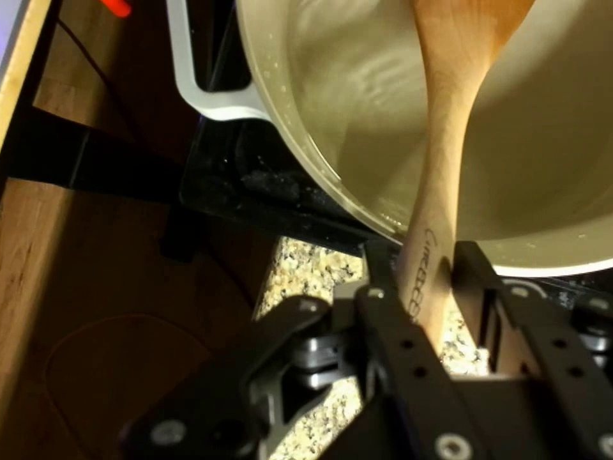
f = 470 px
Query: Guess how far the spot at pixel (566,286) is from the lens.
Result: Roughly 29.8 cm.
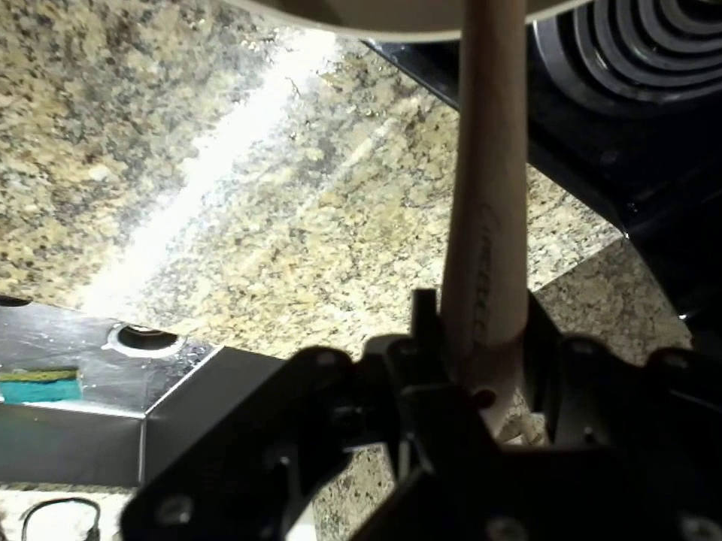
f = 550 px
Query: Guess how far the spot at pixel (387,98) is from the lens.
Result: Roughly 40.2 cm.
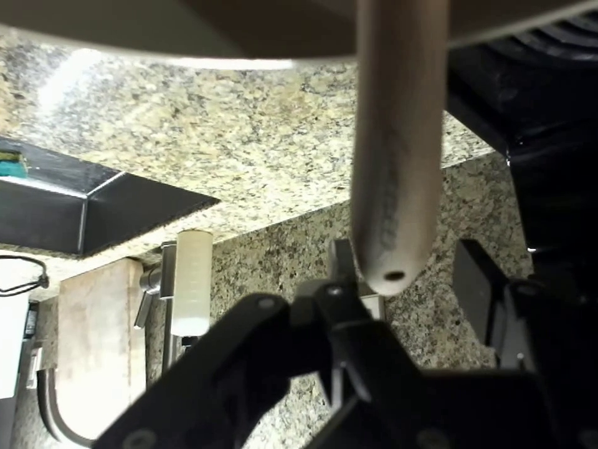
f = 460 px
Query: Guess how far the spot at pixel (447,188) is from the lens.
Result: Roughly 56.6 cm.
